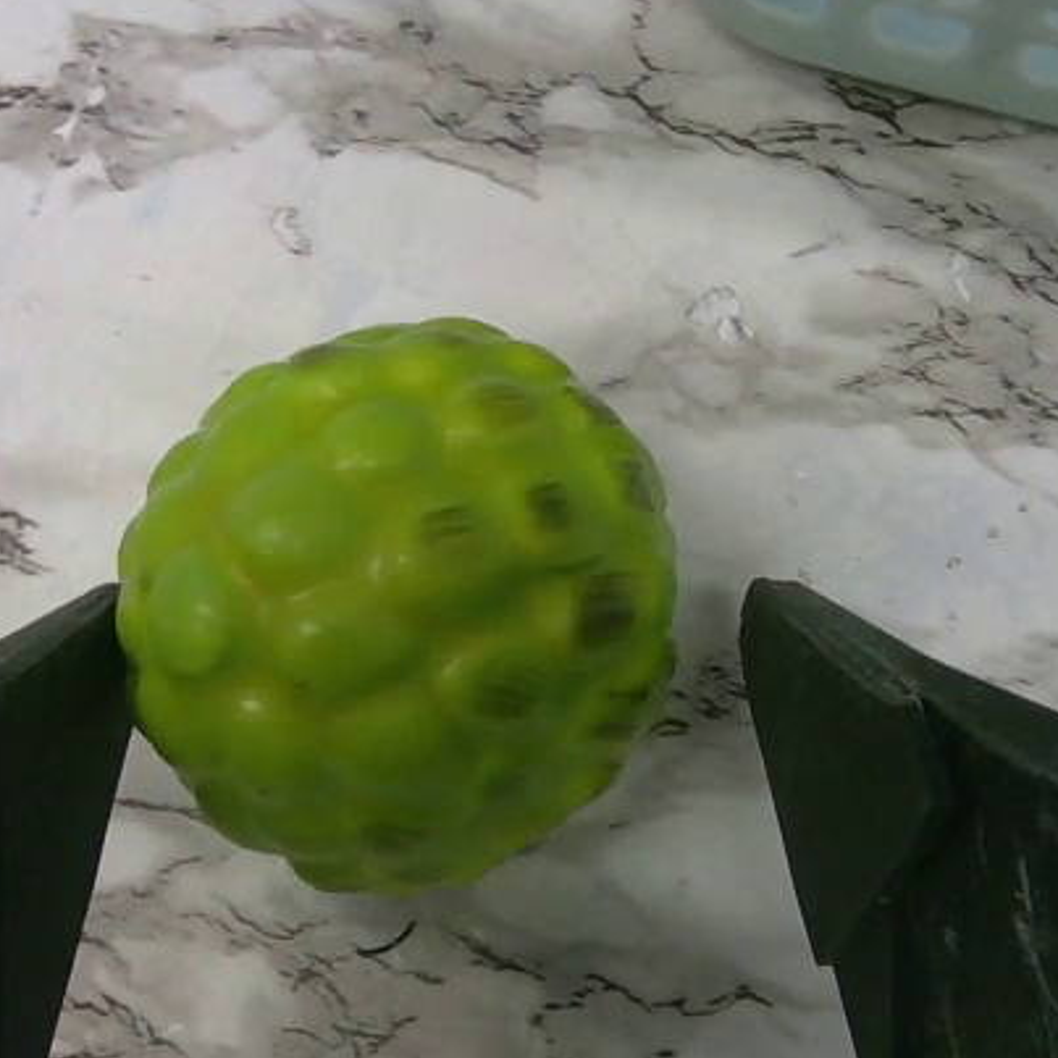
how wide the bumpy green fruit at 397,568 is (cm)? Roughly is fine.
7
